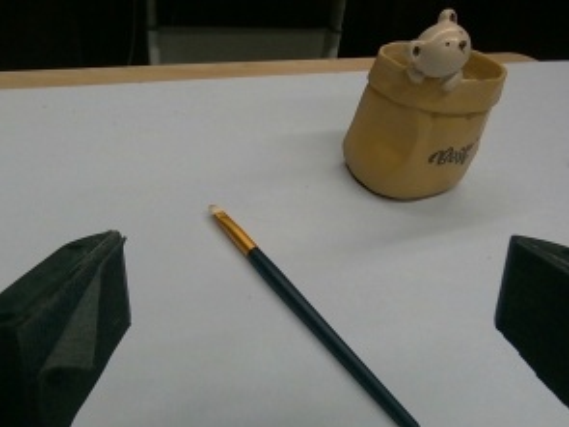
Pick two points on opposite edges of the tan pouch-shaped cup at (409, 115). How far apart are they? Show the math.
Real span: about 7.4 cm
Edges: (362, 97), (477, 142)
Apparent span = sqrt((477 - 362)^2 + (142 - 97)^2) = 123 px
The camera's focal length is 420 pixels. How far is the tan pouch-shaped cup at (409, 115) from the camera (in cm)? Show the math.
Depth = focal length * real span / apparent span = 420 * 7.4 / 123 = 25.3 cm
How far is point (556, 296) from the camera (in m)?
0.077
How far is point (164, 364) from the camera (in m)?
0.162
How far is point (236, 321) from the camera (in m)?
0.181
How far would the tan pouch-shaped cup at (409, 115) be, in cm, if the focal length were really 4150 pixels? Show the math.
Depth = focal length * real span / apparent span = 4150 * 7.4 / 123 = 249.7 cm
